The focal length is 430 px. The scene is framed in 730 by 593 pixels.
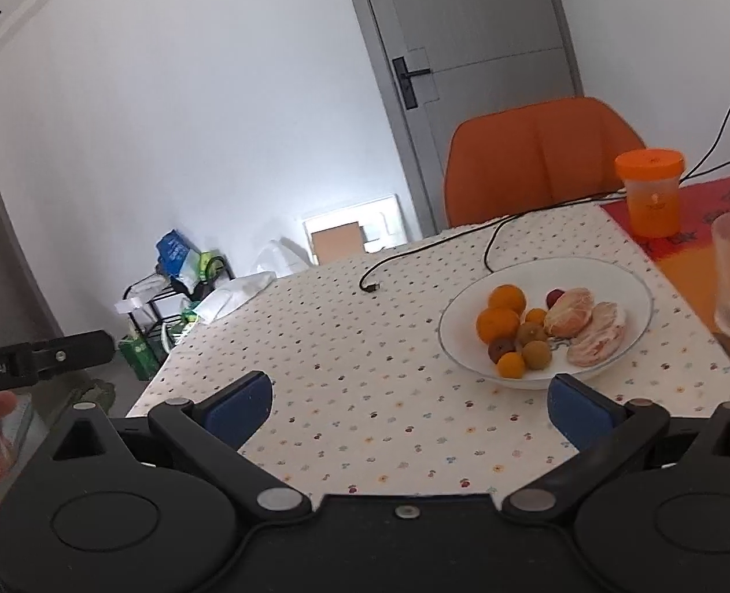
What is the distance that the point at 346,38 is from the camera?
164.8 cm

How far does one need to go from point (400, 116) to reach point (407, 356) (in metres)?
1.562

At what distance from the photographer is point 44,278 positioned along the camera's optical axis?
2.378 m

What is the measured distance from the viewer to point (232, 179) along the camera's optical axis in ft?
6.586

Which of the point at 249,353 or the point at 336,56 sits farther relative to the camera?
the point at 336,56

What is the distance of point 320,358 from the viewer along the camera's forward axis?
0.517m

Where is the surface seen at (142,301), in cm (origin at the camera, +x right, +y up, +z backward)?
(-120.3, -3.8, -210.4)

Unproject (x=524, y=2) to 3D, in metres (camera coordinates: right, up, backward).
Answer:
(0.668, 1.277, -1.462)

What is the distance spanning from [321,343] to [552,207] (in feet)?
1.512

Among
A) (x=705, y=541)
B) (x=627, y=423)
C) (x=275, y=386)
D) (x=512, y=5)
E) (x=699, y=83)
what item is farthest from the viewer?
(x=512, y=5)

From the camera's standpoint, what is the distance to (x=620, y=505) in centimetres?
5.0

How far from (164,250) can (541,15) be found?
6.848ft

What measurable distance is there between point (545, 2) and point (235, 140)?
1576 mm

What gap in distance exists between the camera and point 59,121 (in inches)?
75.45

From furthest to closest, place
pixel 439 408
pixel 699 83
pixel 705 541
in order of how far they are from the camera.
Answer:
pixel 699 83 → pixel 439 408 → pixel 705 541

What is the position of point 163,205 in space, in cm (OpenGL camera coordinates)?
(-109.1, 47.1, -210.3)

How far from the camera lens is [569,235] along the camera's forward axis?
0.580m

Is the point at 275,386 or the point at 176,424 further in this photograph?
the point at 275,386

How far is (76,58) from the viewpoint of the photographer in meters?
1.738

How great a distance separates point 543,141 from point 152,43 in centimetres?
193.6

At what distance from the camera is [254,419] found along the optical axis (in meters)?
0.120

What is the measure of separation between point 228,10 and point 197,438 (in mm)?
2136
